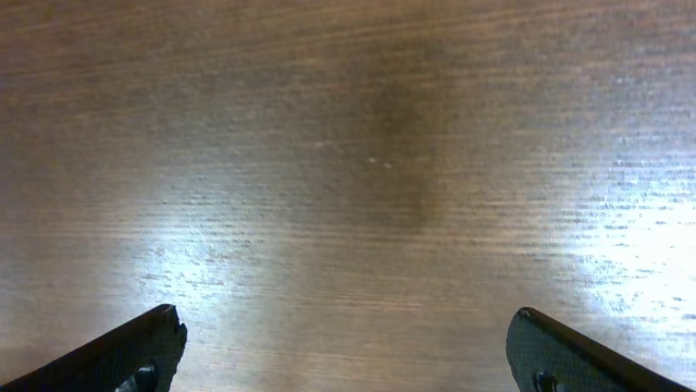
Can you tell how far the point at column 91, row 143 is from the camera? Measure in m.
about 0.159 meters
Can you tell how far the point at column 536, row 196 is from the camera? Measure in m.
about 0.121 meters
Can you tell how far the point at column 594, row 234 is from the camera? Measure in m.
about 0.120 meters
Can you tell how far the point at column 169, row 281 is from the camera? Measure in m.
about 0.176 meters
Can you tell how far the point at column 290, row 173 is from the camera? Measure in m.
about 0.140 meters
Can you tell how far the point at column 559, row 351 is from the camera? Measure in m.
about 0.074 meters
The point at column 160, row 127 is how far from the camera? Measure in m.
about 0.148 meters
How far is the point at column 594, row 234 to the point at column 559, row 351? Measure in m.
about 0.065 meters
